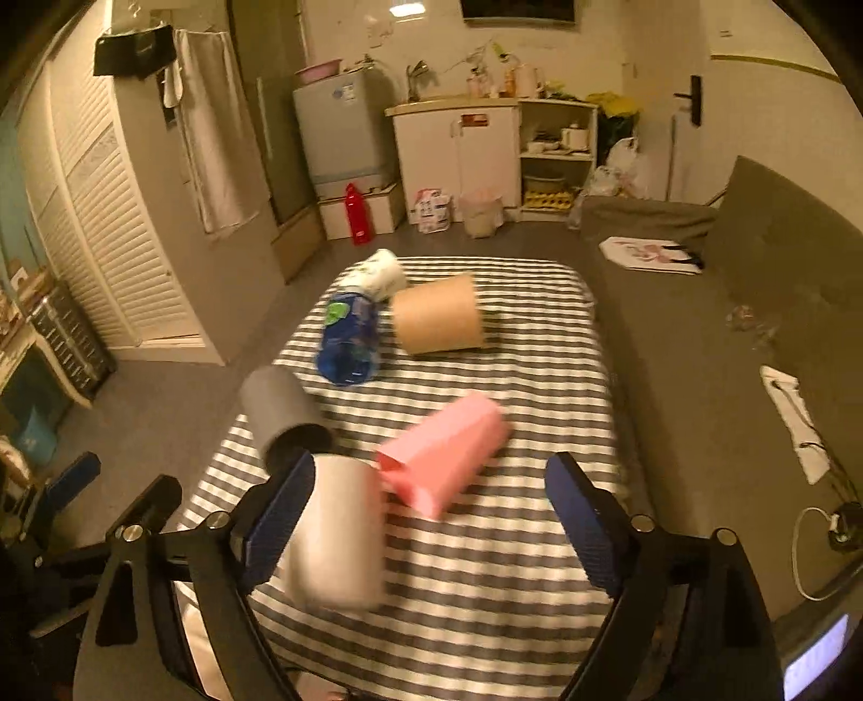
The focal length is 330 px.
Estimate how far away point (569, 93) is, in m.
1.481
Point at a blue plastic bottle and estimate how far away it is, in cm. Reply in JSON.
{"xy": [349, 356], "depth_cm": 33.3}
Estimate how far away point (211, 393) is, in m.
1.115
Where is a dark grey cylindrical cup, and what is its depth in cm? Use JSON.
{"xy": [286, 419], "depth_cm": 24.6}
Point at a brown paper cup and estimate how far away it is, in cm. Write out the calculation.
Position in the image: (438, 315)
Edge pixels: (393, 320), (479, 310)
Size in the image = sqrt((479 - 393)**2 + (320 - 310)**2) = 87 px
Actual size ~ 8.9 cm
Depth = focal length * actual size / size in the image = 330 * 8.9 / 87 = 33.8 cm
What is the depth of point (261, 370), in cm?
29.5
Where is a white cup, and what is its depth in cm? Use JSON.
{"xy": [330, 563], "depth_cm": 16.4}
